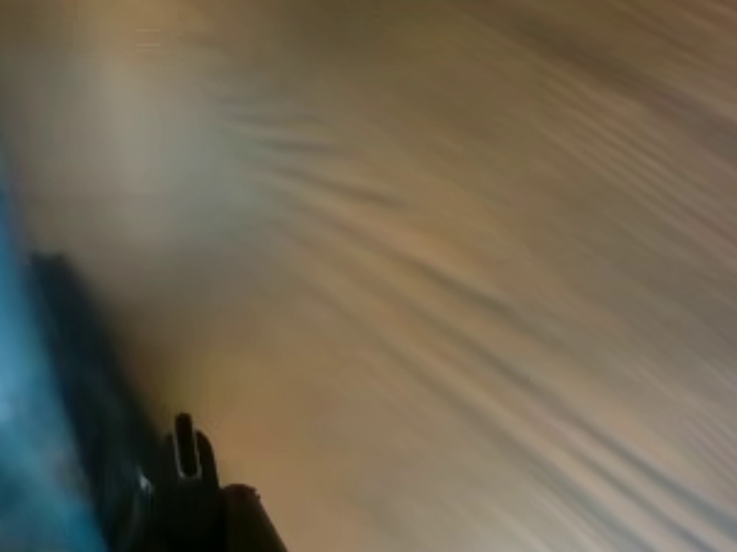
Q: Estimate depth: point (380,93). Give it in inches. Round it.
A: The camera is separated from point (380,93) by 14 inches.
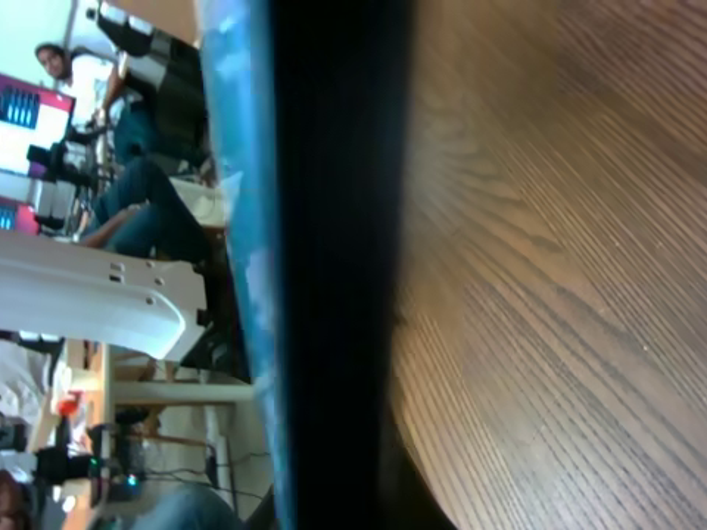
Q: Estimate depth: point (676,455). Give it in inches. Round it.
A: The camera is separated from point (676,455) by 9 inches.
